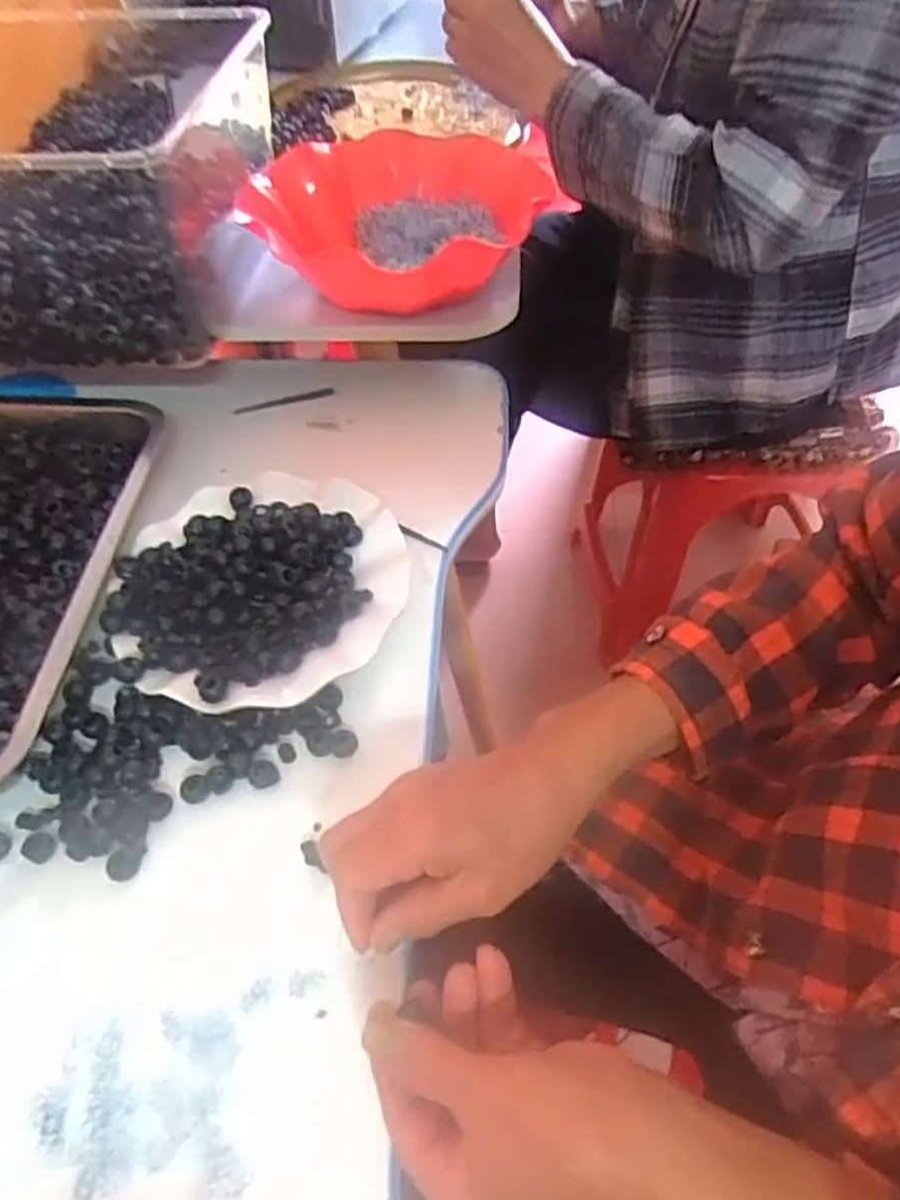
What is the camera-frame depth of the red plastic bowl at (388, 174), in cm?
59.1
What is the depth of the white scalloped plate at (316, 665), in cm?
48.8
